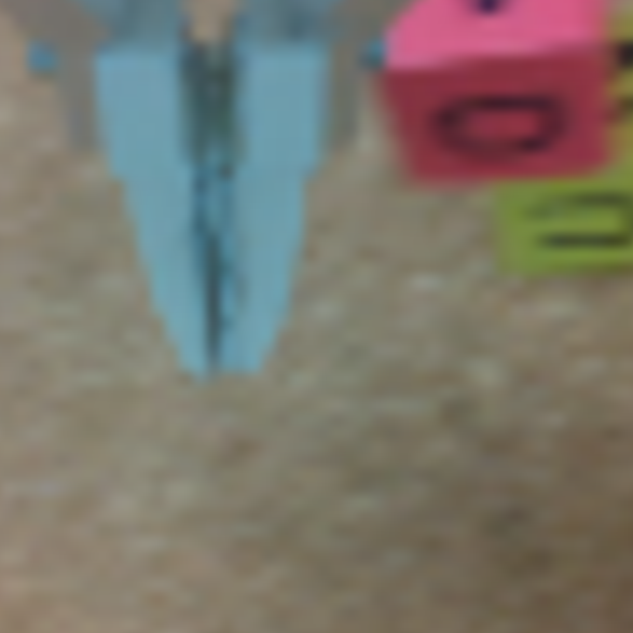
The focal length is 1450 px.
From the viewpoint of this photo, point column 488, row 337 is 0.27 metres away.
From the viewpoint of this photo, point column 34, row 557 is 0.27 metres away.
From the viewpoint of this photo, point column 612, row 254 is 0.26 metres away.
